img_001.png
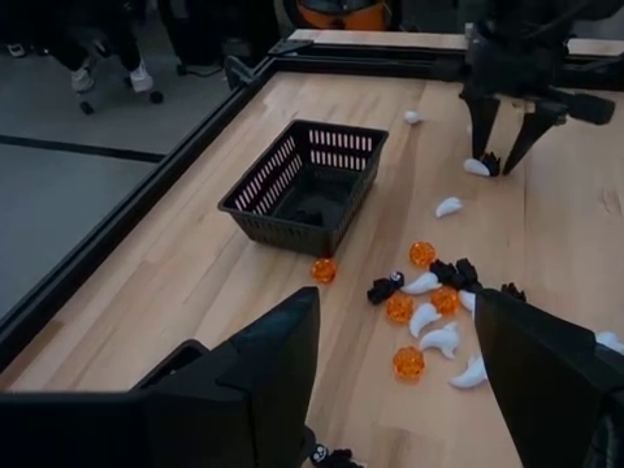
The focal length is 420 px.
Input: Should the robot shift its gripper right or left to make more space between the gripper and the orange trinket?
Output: left
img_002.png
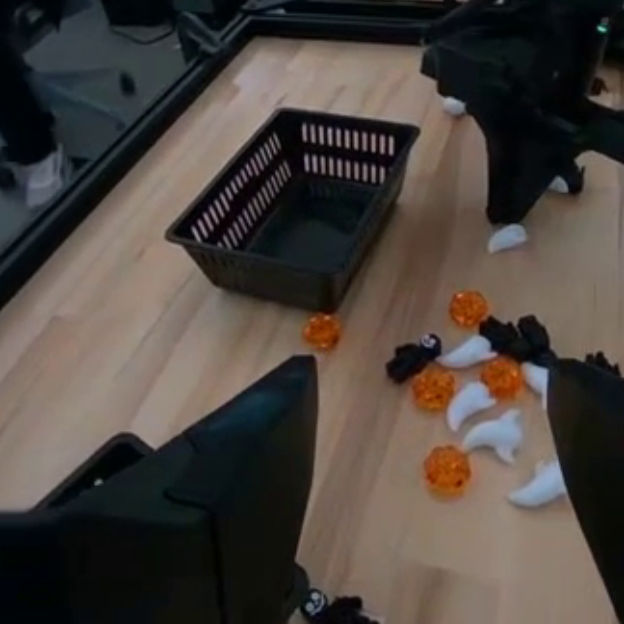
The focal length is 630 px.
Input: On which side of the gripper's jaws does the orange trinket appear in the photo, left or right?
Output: right
